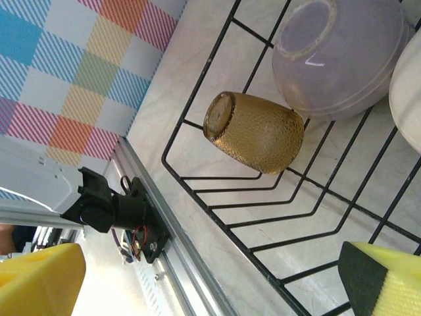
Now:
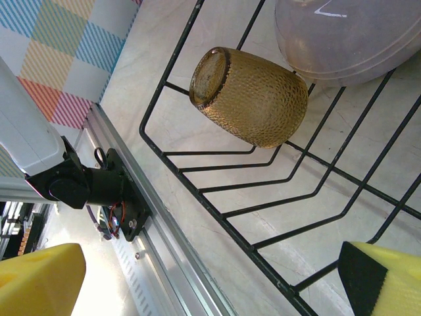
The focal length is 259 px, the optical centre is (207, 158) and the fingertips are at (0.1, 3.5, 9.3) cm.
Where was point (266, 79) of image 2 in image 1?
[265, 116]
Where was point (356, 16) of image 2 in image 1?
[335, 66]
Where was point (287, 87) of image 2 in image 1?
[284, 122]
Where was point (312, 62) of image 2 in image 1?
[304, 102]
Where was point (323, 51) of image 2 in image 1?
[312, 92]
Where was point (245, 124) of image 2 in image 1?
[249, 153]
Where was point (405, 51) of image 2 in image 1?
[378, 91]
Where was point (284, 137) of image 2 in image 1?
[285, 164]
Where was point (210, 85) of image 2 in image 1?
[221, 122]
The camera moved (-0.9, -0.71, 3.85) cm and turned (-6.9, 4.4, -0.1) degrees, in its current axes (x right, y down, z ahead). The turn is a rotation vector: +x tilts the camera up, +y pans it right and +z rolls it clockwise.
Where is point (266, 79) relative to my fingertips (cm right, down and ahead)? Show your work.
Match in image 1: (265, 116)
Lens distortion: small
Without the rotation = (265, 116) rotated by (6.9, -4.4, 0.1) degrees = (246, 84)
Parallax in x = 246 - 266 = -20 px
Pixels from centre = 246 - 207 = 39 px
Depth = (focal length * move right - pixels from centre * move ahead) / parallax = (259 * (-0.9) - 39 * 3.85) / (-20) = (-233.1 - 150.15) / (-20) = -383.25 / (-20) = 19.2 cm
Right of the camera = (x - centre x) * depth / focal length = (266 - 207) * 19.2 / 259 = 4.4 cm
Down from the camera = (y - centre y) * depth / focal length = (79 - 158) * 19.2 / 259 = -5.9 cm
From the fingertips = (right, down, depth) - fingertips = (4.4, -5.9, 19.2) - (0.1, 3.5, 9.3) = (4.3, -9.4, 9.9) cm
Between the fingers? no
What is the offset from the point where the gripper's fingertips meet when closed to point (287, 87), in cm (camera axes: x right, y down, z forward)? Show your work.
Match in image 1: (284, 122)
Lens distortion: small
Without the rotation = (284, 122) rotated by (6.9, -4.4, 0.1) degrees = (264, 91)
Parallax in x = 264 - 287 = -23 px
Pixels from centre = 264 - 207 = 57 px
Depth = (focal length * move right - pixels from centre * move ahead) / parallax = (259 * (-0.9) - 57 * 3.85) / (-23) = (-233.1 - 219.45) / (-23) = -452.55 / (-23) = 19.7 cm
Right of the camera = (x - centre x) * depth / focal length = (287 - 207) * 19.7 / 259 = 6.1 cm
Down from the camera = (y - centre y) * depth / focal length = (87 - 158) * 19.7 / 259 = -5.4 cm
From the fingertips = (right, down, depth) - fingertips = (6.1, -5.4, 19.7) - (0.1, 3.5, 9.3) = (6.0, -8.9, 10.4) cm
Between the fingers? no
